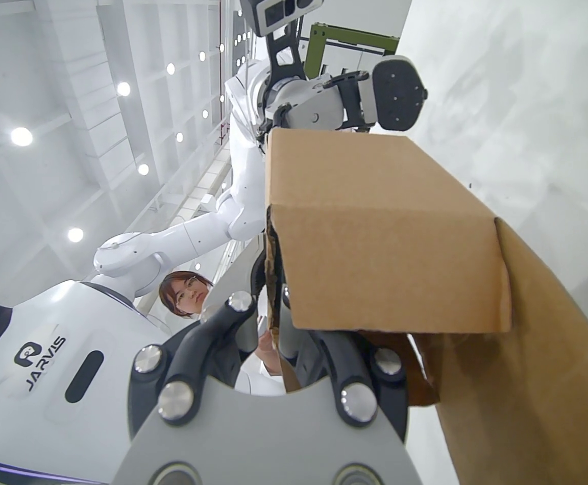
> What's the as-the-crow-flies distance from the carton at (379,238) to the spot at (243,269)? Use a full sentence.
From the carton at (379,238) to the spot at (243,269) it is 0.054 m.
> So how far is the spot at (31,238) from the spot at (129,46)? Use a full sentence.
The straight-line distance between the spot at (31,238) and the spot at (129,46) is 3.249 m.
> Now find how far the spot at (75,350) is from the spot at (99,223). Use a full sentence.
Taking depth into account, the spot at (99,223) and the spot at (75,350) are 4.695 m apart.
